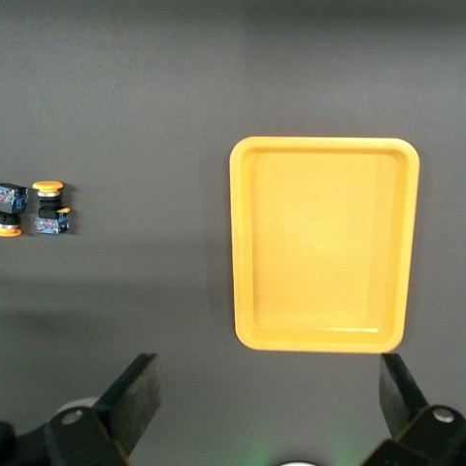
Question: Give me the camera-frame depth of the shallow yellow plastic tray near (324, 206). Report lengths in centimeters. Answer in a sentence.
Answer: Looking through the camera, the shallow yellow plastic tray near (324, 206) is about 57.1 centimeters away.

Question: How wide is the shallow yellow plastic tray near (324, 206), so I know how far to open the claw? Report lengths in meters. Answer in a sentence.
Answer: The shallow yellow plastic tray near (324, 206) measures 0.264 meters across.

